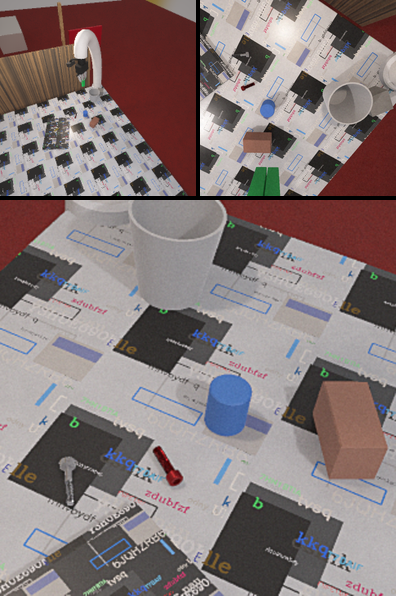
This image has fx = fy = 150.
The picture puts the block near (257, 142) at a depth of 370 millimeters.
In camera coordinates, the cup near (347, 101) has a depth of 388 millimeters.
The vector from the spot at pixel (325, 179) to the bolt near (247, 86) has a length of 360 millimeters.
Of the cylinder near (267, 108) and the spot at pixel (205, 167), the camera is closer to the cylinder near (267, 108).
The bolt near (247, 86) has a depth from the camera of 363 millimeters.
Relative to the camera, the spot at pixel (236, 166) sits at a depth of 430 millimeters.
